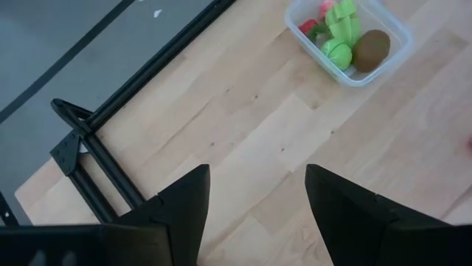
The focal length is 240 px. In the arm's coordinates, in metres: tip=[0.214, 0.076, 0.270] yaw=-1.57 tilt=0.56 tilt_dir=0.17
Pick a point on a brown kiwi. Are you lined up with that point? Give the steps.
Brown kiwi: pixel (370, 49)
Going straight down, the gripper lands at: (263, 183)
Gap right in the picture ≈ 0.163 m
Gap up in the picture ≈ 0.193 m
Picture right, in the arm's axes = (cos(yaw), sin(yaw)) = (cos(-1.57), sin(-1.57)) = (0.001, -1.000)
Picture up, in the arm's axes = (-sin(yaw), cos(yaw)) = (1.000, 0.001)
Move = gap right × picture right + gap up × picture up = 0.163 × (0.001, -1.000) + 0.193 × (1.000, 0.001) = (0.193, -0.163) m
New position = tip + move = (0.214, 0.076) + (0.193, -0.163) = (0.407, -0.087) m
Length of the move = √(0.193² + (-0.163)²) = 0.253 m
Lined up (within 0.02 m)? 0.253 ≥ 0.02, so no
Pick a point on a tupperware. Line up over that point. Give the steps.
Tupperware: pixel (346, 41)
Going straight down, the gripper lands at: (263, 183)
Gap right in the picture ≈ 0.135 m
Gap up in the picture ≈ 0.216 m
Picture right, in the arm's axes = (cos(yaw), sin(yaw)) = (cos(-1.57), sin(-1.57)) = (0.001, -1.000)
Picture up, in the arm's axes = (-sin(yaw), cos(yaw)) = (1.000, 0.001)
Move = gap right × picture right + gap up × picture up = 0.135 × (0.001, -1.000) + 0.216 × (1.000, 0.001) = (0.216, -0.135) m
New position = tip + move = (0.214, 0.076) + (0.216, -0.135) = (0.430, -0.059) m
Length of the move = √(0.216² + (-0.135)²) = 0.255 m
Lined up to begin with (within 0.02 m)? 0.255 ≥ 0.02, so no
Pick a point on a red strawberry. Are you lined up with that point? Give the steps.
Red strawberry: pixel (308, 27)
Going straight down, the gripper lands at: (263, 183)
Gap right in the picture ≈ 0.080 m
Gap up in the picture ≈ 0.252 m
Picture right, in the arm's axes = (cos(yaw), sin(yaw)) = (cos(-1.57), sin(-1.57)) = (0.001, -1.000)
Picture up, in the arm's axes = (-sin(yaw), cos(yaw)) = (1.000, 0.001)
Move = gap right × picture right + gap up × picture up = 0.080 × (0.001, -1.000) + 0.252 × (1.000, 0.001) = (0.252, -0.080) m
New position = tip + move = (0.214, 0.076) + (0.252, -0.080) = (0.466, -0.004) m
Length of the move = √(0.252² + (-0.080)²) = 0.264 m
Lined up (within 0.02 m)? 0.264 ≥ 0.02, so no
